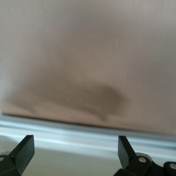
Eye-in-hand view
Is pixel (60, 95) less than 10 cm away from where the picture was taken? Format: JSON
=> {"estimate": false}
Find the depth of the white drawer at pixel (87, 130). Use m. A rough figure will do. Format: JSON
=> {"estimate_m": 0.19}
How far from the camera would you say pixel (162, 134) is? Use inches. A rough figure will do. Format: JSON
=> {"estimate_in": 7}
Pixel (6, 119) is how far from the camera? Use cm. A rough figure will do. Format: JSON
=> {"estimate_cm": 20}
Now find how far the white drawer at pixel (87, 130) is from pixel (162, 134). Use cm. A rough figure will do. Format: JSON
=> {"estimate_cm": 10}
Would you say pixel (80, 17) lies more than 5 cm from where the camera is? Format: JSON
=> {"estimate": true}
